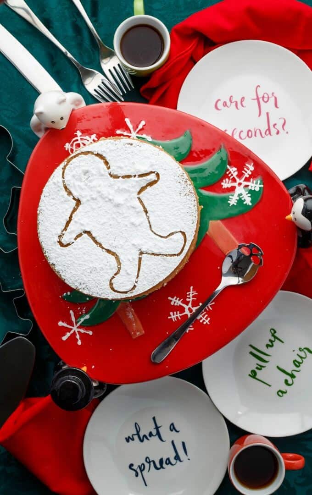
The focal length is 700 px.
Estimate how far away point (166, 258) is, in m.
0.607
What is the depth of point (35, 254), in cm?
65.9
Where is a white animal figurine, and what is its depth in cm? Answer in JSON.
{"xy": [54, 110], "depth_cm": 62.6}
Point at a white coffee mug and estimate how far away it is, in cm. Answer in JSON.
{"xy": [136, 23], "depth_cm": 70.7}
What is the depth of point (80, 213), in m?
0.606
